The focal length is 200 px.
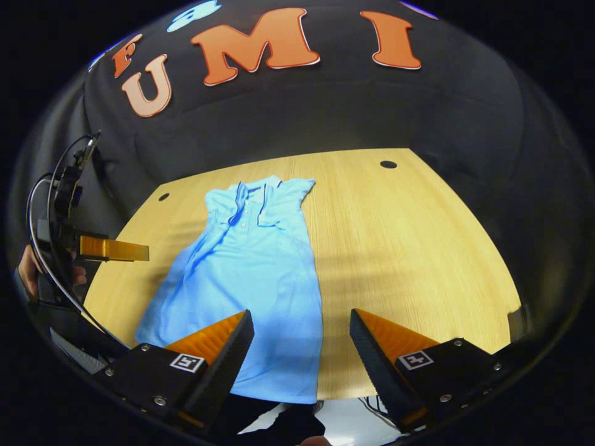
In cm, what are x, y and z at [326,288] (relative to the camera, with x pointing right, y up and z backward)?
(4.3, -11.0, -27.5)

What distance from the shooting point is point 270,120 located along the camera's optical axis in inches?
22.16

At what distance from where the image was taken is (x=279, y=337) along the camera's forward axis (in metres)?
0.220

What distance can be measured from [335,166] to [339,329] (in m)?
0.500

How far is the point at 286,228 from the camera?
372 millimetres

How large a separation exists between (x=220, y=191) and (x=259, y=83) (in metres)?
0.392

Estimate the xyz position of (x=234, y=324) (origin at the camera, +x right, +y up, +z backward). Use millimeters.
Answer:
(-44, -80, -117)

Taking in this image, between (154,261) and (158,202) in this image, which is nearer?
(154,261)

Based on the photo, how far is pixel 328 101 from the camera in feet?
1.631

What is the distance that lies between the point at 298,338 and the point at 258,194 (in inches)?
15.18

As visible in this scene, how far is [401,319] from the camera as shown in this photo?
0.213 m

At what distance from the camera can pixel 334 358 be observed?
0.626 ft

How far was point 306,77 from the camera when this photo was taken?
0.429 metres

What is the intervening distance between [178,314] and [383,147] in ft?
2.631

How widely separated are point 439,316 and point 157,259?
566 millimetres

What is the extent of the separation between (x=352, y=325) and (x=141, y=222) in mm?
713

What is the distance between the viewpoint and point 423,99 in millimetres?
425

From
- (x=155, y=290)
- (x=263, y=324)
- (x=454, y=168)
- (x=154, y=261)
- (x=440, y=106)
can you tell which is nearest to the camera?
(x=263, y=324)

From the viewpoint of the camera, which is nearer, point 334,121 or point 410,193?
point 410,193

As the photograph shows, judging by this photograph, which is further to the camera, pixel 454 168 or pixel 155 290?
pixel 454 168

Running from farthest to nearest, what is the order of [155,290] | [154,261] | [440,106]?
1. [440,106]
2. [154,261]
3. [155,290]

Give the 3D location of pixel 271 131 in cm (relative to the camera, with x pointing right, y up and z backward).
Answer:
(-8.7, 34.9, -59.5)

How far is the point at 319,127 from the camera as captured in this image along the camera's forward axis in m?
0.582
